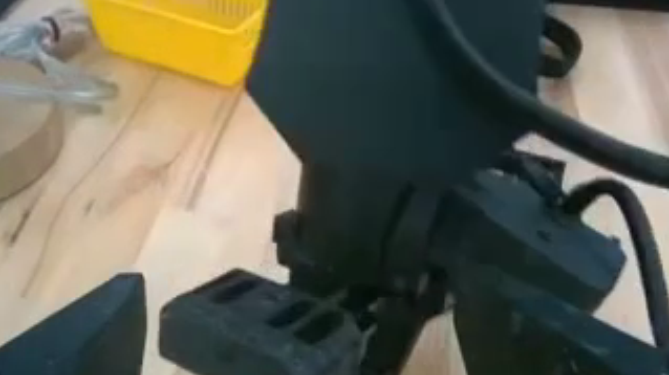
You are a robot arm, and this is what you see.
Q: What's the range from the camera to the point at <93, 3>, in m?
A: 0.51 m
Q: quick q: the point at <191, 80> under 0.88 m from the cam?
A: Yes
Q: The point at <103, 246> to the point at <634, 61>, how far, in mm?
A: 436 mm
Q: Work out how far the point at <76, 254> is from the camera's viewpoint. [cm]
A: 38 cm
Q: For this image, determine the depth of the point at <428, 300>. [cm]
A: 29 cm
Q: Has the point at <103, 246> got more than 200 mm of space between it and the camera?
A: Yes
